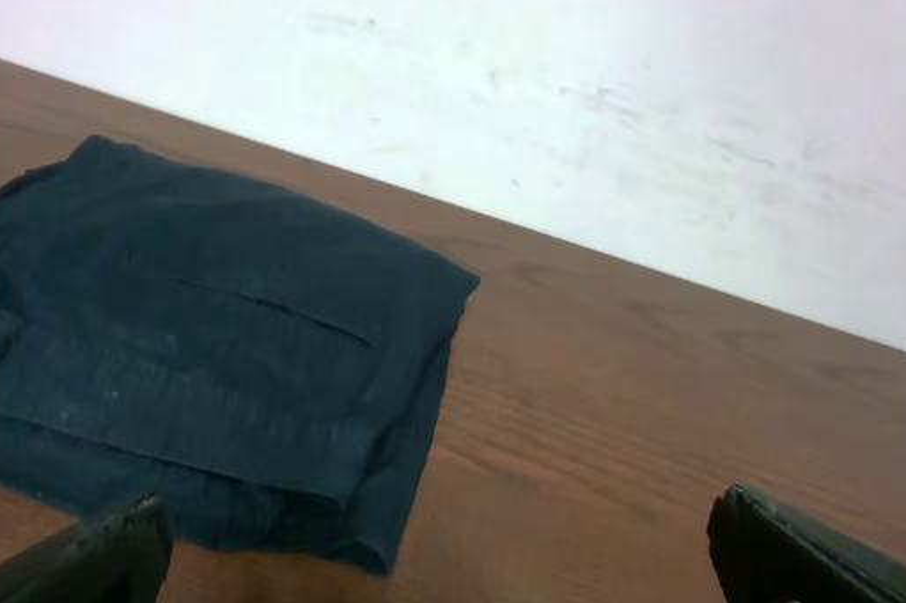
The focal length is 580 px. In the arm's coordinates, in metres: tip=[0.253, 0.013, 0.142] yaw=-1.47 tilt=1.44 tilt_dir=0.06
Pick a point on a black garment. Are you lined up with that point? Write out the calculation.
Black garment: at (164, 332)
Going straight down, the gripper lands: below the picture
Offset right in the picture ≈ -0.102 m
Offset up in the picture ≈ 0.160 m
Picture right, in the arm's axes = (cos(yaw), sin(yaw)) = (cos(-1.47), sin(-1.47)) = (0.101, -0.995)
Picture up, in the arm's axes = (-sin(yaw), cos(yaw)) = (0.995, 0.101)
Move = offset right * picture right + offset up * picture up = -0.102 * (0.101, -0.995) + 0.160 * (0.995, 0.101) = (0.149, 0.118) m
Target = tip + move = (0.253, 0.013) + (0.149, 0.118) = (0.402, 0.131) m
Length of the move = sqrt(0.149^2 + 0.118^2) = 0.190 m
Lined up (within 0.02 m)? 0.190 >= 0.02, so no
